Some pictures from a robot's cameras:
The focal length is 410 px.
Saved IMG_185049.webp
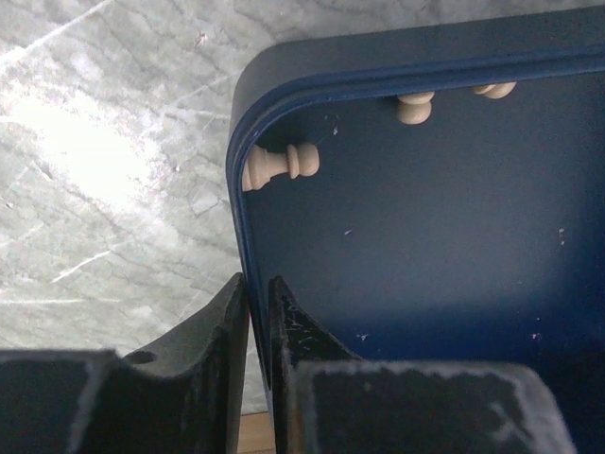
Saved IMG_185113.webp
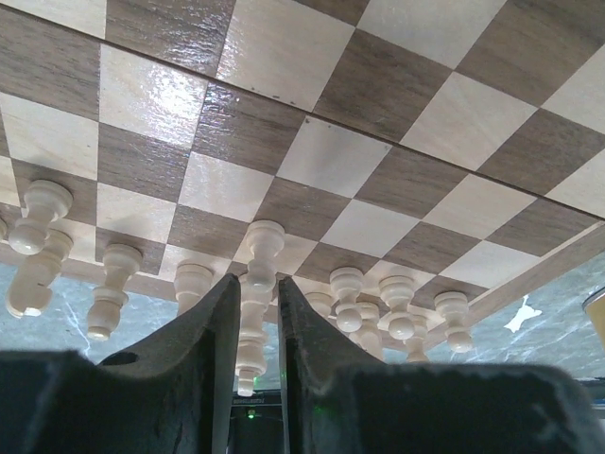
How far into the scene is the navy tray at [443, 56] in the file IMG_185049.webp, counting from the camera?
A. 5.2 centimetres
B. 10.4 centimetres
B
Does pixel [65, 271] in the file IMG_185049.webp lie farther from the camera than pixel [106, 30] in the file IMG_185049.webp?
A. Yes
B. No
A
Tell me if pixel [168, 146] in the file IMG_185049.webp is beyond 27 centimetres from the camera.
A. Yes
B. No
B
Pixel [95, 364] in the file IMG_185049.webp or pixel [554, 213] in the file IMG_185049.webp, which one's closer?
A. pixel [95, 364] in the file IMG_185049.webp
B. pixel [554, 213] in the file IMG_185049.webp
A
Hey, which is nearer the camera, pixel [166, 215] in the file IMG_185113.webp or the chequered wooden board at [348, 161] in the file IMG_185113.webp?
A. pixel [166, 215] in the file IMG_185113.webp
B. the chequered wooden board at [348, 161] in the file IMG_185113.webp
B
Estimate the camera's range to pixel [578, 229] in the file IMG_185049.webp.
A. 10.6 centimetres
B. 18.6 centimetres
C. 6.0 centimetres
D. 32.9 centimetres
B
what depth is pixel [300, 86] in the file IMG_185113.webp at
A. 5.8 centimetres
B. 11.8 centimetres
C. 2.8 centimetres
B
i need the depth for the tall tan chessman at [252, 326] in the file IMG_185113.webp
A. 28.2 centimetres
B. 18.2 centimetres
B
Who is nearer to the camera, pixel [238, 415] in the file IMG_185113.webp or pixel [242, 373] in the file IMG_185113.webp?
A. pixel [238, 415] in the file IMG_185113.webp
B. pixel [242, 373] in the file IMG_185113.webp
B
